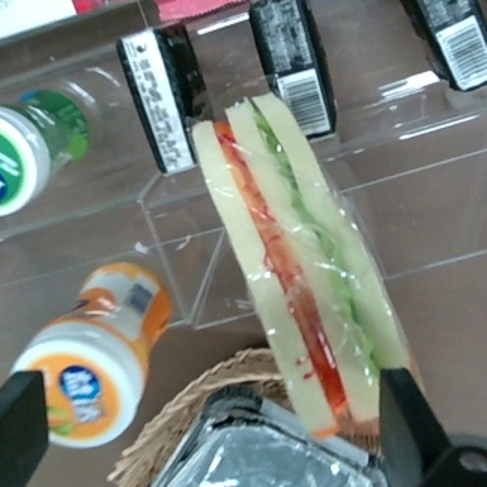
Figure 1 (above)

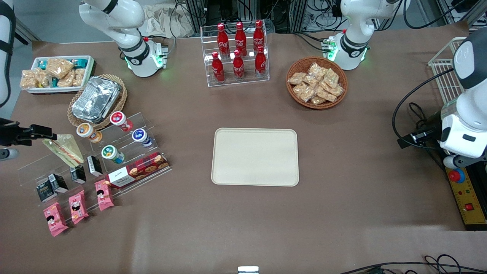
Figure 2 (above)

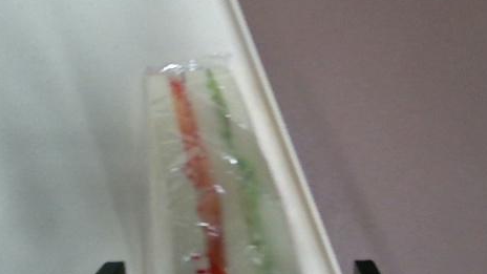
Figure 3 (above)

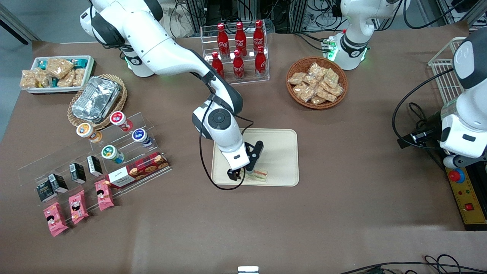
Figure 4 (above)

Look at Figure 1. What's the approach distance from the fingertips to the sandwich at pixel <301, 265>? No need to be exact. Measured along the approach axis, the fingertips are short of the sandwich at pixel <301, 265> by 81 mm.
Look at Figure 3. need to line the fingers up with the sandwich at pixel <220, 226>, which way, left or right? To bring the tool in line with the sandwich at pixel <220, 226>, nudge it left.
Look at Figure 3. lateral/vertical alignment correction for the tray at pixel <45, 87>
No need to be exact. The alignment correction needed for the tray at pixel <45, 87> in the gripper frame is 119 mm left and 67 mm up.
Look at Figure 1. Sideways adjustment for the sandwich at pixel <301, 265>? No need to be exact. The horizontal offset in the image from the tool tip to the sandwich at pixel <301, 265> is 28 mm right.
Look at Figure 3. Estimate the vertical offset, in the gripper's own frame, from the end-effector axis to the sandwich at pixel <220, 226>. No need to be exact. The vertical component of the sandwich at pixel <220, 226>'s offset from the gripper axis, in the wrist image, is 3 mm up.
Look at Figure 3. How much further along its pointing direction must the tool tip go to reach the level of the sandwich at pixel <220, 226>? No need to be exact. Looking down the gripper's axis, the fingertips are behind the sandwich at pixel <220, 226> by 35 mm.
